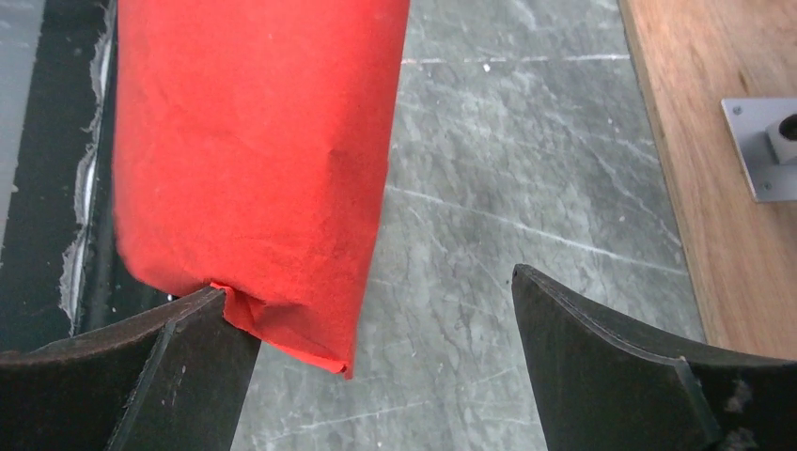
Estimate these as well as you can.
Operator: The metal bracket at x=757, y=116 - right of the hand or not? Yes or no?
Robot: Yes
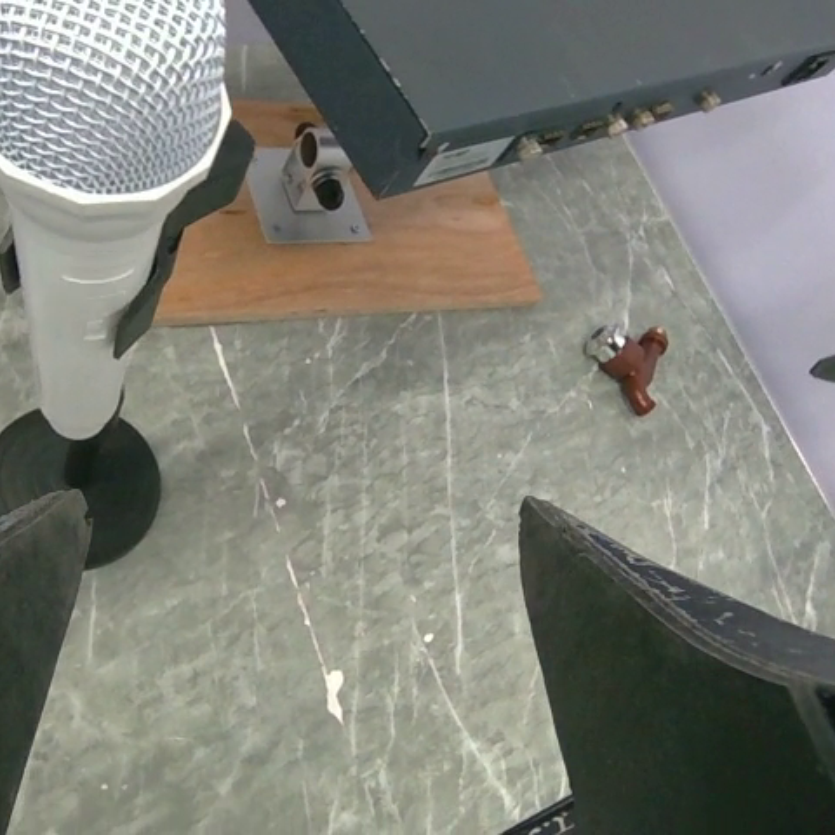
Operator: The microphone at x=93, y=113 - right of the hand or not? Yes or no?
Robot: No
